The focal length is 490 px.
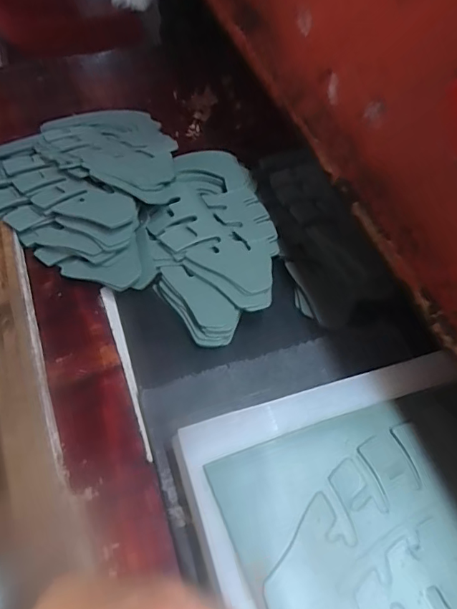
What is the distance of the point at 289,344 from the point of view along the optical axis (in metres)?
0.427

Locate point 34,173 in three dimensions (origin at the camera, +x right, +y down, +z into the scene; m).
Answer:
(-0.190, -0.128, 0.476)

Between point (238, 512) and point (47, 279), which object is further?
point (47, 279)

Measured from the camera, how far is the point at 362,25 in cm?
36.8

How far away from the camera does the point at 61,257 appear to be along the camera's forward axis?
45.5 cm

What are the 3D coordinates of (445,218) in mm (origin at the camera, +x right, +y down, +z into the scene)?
(143, -57, 322)

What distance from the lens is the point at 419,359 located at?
391 millimetres

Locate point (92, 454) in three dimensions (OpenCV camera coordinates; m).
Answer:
(-0.106, 0.117, 0.379)

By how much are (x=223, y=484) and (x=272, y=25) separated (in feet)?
1.313

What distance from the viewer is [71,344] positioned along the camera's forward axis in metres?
0.426

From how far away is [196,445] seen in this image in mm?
340

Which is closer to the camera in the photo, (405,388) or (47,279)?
(405,388)

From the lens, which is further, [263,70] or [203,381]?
[263,70]

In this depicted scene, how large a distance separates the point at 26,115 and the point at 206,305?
37.7 cm

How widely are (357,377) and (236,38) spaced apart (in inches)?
14.37

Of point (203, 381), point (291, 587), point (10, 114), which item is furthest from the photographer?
point (10, 114)

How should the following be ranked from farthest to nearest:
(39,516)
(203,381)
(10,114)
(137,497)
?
(10,114), (203,381), (137,497), (39,516)

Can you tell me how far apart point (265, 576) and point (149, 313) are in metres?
0.228

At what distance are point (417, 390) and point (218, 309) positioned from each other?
0.171 meters

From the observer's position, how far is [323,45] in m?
0.407

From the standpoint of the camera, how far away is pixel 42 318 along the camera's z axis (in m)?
0.446

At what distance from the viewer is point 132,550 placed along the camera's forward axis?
0.346m

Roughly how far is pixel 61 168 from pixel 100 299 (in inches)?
5.28
